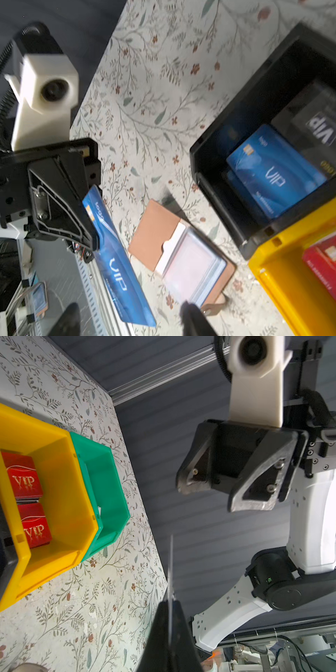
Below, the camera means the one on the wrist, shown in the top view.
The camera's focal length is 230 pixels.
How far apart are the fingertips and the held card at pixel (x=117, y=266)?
About 59 millimeters
